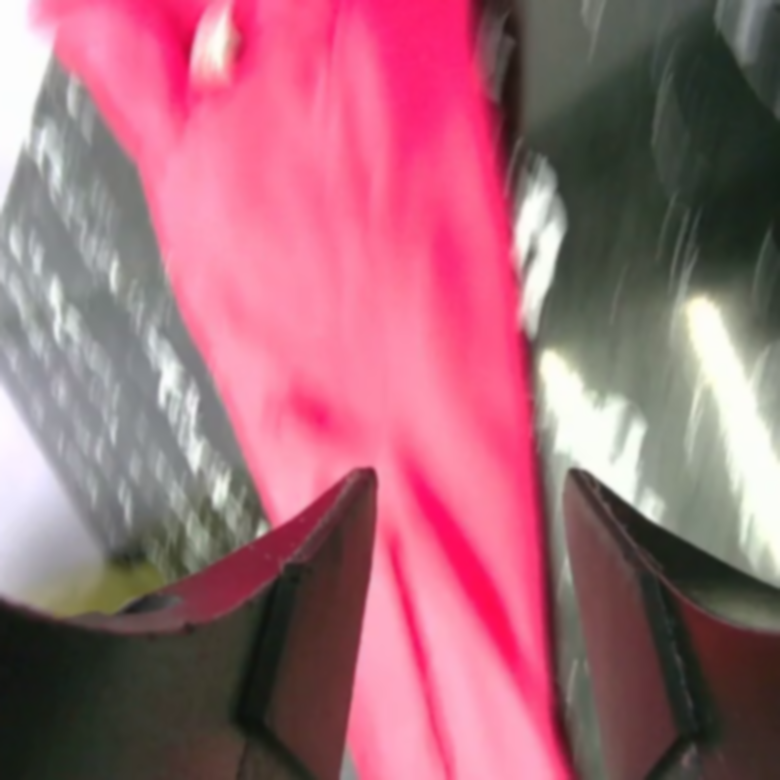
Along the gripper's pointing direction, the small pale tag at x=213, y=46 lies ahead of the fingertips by 189 mm.
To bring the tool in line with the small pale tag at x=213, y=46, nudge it left.
